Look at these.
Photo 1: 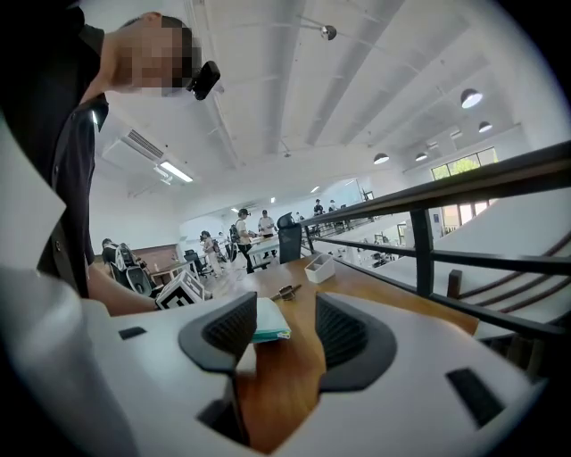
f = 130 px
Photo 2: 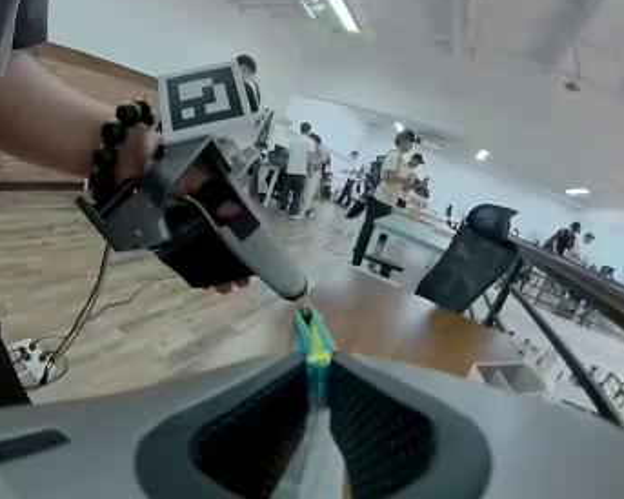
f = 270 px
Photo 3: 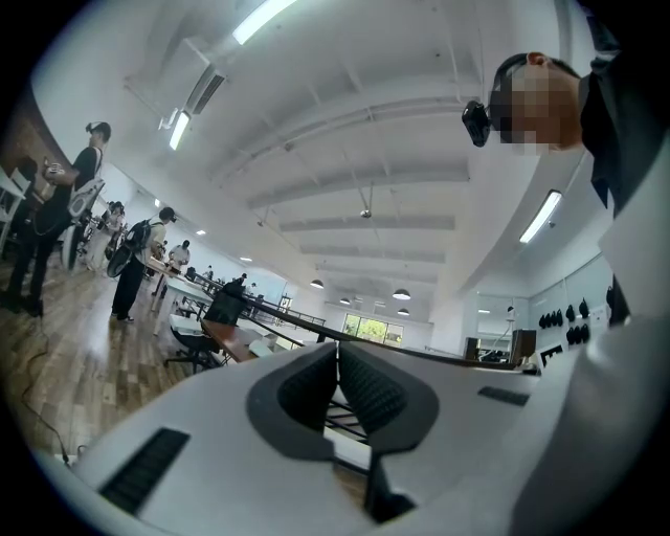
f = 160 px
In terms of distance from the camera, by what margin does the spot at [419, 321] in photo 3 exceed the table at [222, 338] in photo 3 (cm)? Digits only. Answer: 461
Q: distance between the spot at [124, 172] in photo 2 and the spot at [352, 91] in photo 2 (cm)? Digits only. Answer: 474
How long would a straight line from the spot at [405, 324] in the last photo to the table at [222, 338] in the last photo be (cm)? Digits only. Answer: 619
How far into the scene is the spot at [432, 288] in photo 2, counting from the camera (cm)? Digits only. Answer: 140
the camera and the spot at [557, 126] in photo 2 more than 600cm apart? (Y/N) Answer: N
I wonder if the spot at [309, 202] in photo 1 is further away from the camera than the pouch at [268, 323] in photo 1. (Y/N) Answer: Y
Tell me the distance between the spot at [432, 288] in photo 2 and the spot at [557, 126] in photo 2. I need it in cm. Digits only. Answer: 372
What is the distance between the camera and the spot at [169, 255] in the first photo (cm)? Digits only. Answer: 338
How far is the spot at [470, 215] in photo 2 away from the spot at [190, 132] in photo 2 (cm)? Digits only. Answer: 148
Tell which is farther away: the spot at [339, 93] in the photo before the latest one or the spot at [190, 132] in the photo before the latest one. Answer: spot at [339, 93] in the photo before the latest one
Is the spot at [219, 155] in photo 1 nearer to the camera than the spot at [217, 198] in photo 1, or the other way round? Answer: spot at [219, 155] in photo 1
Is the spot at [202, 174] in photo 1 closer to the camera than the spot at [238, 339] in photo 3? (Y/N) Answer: N
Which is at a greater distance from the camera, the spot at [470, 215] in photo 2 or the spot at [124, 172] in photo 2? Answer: spot at [470, 215] in photo 2
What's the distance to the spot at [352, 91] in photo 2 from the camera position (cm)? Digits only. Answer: 408
